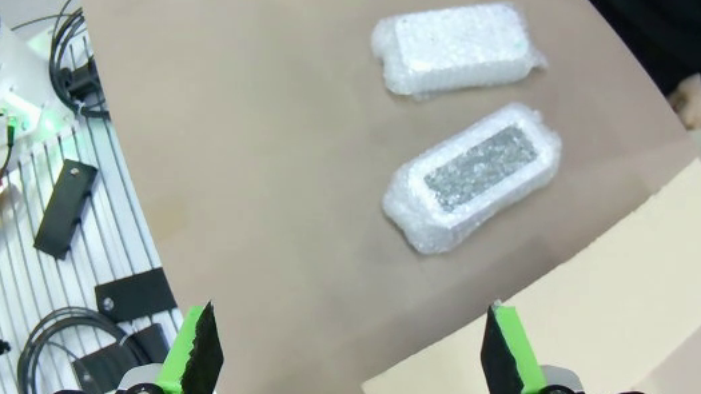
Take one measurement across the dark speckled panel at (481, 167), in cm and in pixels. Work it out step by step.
Physical span ≈ 3.9 cm
Opposite edges: (470, 149), (492, 185)
Span in the image = √((492 − 470)² + (185 − 149)²) = 42 px
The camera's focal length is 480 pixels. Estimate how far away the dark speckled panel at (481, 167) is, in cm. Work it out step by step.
Distance from the camera = focal length × physical span ÷ span in the image = 480 × 3.9 ÷ 42 = 44.6 cm
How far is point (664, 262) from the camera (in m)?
0.313
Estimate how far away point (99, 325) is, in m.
0.581
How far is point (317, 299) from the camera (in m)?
0.452
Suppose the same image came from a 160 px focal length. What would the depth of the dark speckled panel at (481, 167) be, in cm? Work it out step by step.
Distance from the camera = focal length × physical span ÷ span in the image = 160 × 3.9 ÷ 42 = 14.9 cm
